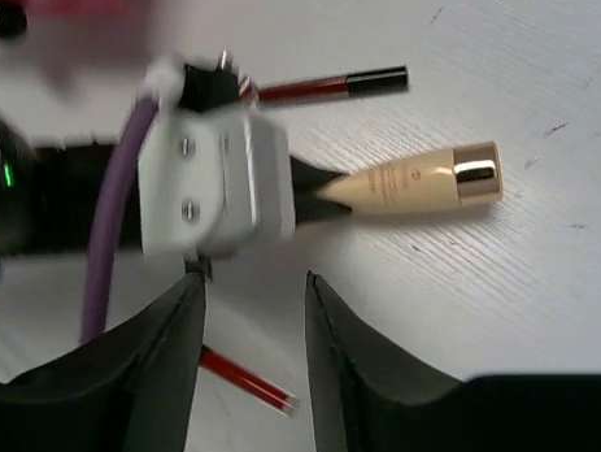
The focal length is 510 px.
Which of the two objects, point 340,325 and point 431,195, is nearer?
point 340,325

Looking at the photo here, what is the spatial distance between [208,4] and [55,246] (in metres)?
0.242

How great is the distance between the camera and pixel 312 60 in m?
0.357

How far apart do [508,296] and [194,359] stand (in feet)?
0.753

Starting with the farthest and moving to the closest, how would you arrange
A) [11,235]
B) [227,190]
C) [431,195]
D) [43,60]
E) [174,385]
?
1. [43,60]
2. [431,195]
3. [11,235]
4. [227,190]
5. [174,385]

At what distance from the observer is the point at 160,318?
105 millimetres

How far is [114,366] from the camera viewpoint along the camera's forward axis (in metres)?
0.079

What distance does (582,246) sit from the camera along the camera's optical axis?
298 millimetres

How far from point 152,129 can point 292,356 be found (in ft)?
0.675

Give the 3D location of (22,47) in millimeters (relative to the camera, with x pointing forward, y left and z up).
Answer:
(426, 240, 154)

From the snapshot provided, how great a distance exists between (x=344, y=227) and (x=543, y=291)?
12.2cm

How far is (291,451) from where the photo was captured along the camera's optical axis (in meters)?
0.318

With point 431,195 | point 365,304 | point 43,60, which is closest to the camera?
point 431,195

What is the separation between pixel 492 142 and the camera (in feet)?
0.943

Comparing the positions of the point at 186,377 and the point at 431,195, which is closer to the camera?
the point at 186,377

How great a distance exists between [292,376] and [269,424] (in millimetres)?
34

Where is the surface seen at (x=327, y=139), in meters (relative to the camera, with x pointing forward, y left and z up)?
(0.345, -0.018, 0.058)

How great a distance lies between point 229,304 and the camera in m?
0.344

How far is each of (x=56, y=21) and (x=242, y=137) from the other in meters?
0.362

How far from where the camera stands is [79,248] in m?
0.232

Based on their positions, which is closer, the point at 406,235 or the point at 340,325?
the point at 340,325

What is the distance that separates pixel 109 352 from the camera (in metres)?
0.087

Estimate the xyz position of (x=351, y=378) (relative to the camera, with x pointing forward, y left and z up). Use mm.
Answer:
(77, -8, -23)
